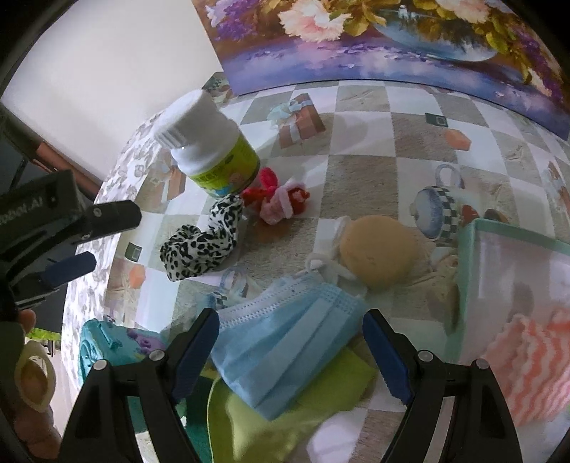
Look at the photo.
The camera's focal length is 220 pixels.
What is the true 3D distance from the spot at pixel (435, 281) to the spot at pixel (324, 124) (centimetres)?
Just about 18.2 centimetres.
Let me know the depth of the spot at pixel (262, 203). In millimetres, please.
Roughly 163 millimetres.
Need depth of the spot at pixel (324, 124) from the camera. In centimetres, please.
I'd estimate 19.9 centimetres.
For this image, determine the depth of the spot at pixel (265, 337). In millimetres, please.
About 116 millimetres.
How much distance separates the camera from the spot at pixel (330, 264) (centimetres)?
It's about 15.1 centimetres away.
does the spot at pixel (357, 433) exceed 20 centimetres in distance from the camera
No.
